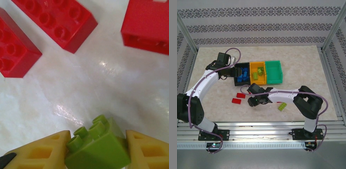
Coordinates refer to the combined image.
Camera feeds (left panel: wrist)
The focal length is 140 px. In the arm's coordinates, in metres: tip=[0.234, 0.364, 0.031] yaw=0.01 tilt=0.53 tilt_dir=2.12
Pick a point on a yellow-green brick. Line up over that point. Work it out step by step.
Yellow-green brick: pixel (99, 148)
Going straight down, the gripper lands at: (94, 138)
Gap right in the picture ~ 0.007 m
Gap up in the picture ~ 0.002 m
Picture right, in the arm's axes = (cos(yaw), sin(yaw)) = (cos(0.01), sin(0.01)) = (1.000, 0.010)
Picture up, in the arm's axes = (-sin(yaw), cos(yaw)) = (-0.010, 1.000)
Move = gap right * picture right + gap up * picture up = 0.007 * (1.000, 0.010) + 0.002 * (-0.010, 1.000) = (0.007, 0.002) m
New position = tip + move = (0.234, 0.364) + (0.007, 0.002) = (0.241, 0.366) m
Length of the move = sqrt(0.007**2 + 0.002**2) = 0.007 m
Lined up already (within 0.02 m)? 0.007 < 0.02, so yes
